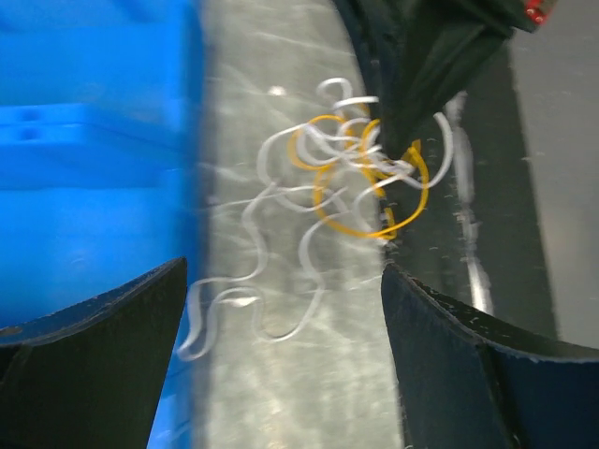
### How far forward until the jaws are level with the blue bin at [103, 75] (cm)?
23.0 centimetres

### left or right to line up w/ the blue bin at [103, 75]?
Left

